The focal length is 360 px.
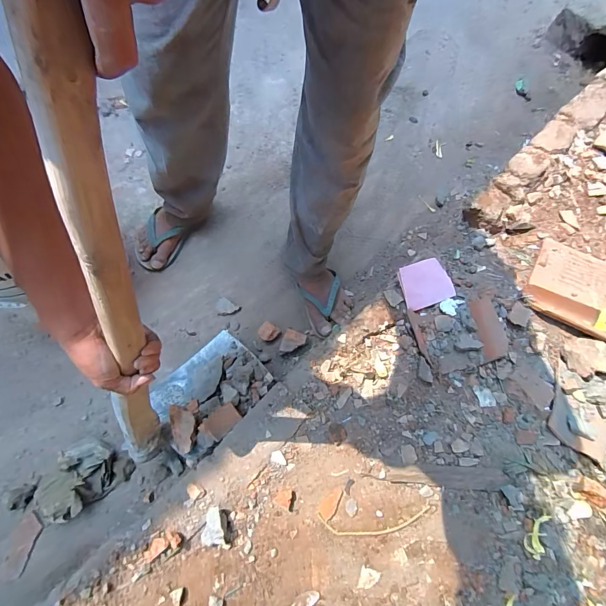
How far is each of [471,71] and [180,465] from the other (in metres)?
1.549

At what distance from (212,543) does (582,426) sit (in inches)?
27.35

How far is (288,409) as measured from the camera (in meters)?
0.680

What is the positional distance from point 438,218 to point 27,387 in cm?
108.8

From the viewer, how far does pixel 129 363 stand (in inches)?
17.44

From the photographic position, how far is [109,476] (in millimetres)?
734

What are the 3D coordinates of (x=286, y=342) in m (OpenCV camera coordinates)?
(-0.034, 0.086, 0.822)

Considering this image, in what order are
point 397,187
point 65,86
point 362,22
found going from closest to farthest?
point 65,86
point 362,22
point 397,187

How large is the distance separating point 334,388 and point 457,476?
10.53 inches

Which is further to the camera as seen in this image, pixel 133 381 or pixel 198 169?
pixel 198 169

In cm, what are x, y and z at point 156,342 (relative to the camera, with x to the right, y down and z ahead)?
(-18.1, 4.7, 46.0)

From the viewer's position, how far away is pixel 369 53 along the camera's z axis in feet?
1.361

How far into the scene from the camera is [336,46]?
41.6 cm

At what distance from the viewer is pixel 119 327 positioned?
1.250 feet

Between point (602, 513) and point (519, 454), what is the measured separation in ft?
0.504

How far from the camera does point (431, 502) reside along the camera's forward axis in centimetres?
62.7

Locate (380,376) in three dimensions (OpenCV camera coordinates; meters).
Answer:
(0.161, 0.147, 0.730)

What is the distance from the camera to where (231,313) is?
34.87 inches

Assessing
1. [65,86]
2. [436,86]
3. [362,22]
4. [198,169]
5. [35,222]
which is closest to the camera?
[65,86]

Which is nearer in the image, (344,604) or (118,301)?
(118,301)

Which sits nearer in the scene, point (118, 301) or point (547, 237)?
point (118, 301)

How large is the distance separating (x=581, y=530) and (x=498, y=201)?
0.709 metres

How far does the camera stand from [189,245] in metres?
0.952
